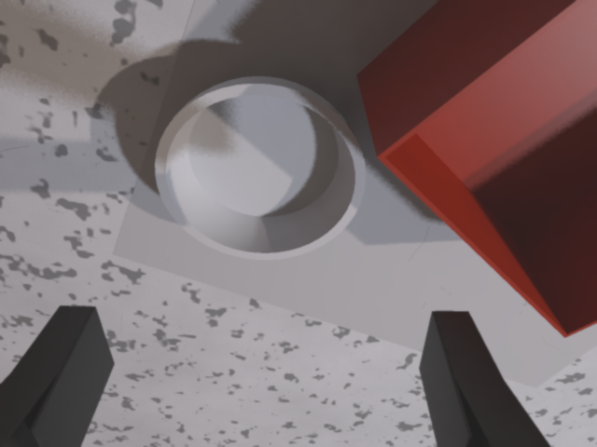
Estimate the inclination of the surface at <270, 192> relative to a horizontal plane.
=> 0°
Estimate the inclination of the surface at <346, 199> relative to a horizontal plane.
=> 79°
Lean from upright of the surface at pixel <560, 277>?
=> 0°
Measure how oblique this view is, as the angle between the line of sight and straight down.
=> 39°
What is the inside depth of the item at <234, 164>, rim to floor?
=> 1.8 cm
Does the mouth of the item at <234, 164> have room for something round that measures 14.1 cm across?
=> nope
